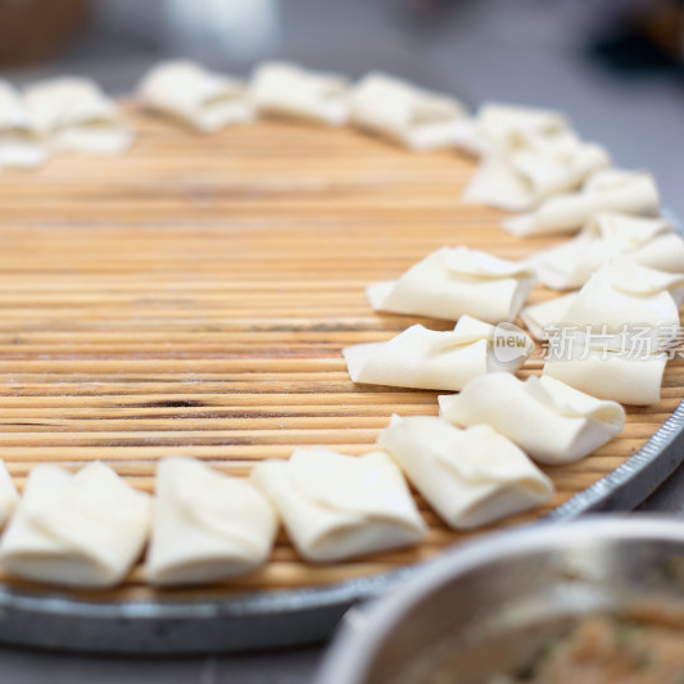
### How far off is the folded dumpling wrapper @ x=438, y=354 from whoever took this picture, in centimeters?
~56.1 centimetres

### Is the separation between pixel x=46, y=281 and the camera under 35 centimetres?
Nope

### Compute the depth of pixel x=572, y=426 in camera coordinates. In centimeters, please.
~51.0 centimetres

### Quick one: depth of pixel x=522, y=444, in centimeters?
~51.5 centimetres

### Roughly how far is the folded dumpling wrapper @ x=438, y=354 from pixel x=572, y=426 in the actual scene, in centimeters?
~6.9 centimetres

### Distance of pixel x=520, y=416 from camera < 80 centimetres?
Yep

